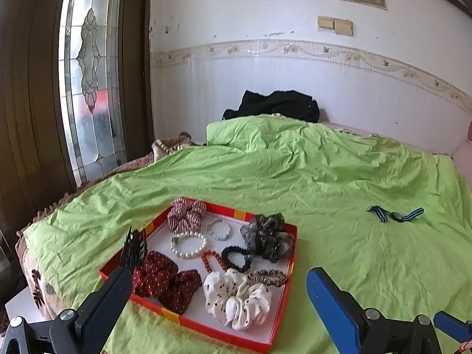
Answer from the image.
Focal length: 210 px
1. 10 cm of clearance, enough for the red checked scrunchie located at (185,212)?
yes
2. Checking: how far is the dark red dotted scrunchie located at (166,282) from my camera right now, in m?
Maybe 0.254 m.
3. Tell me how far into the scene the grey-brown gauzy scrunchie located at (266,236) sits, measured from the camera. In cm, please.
34.8 cm from the camera.
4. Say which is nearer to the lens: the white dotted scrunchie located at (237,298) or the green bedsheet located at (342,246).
The white dotted scrunchie is in front.
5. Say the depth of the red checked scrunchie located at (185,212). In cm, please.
Estimated at 42.3 cm.
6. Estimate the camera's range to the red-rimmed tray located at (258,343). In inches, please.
About 7.9 in from the camera.
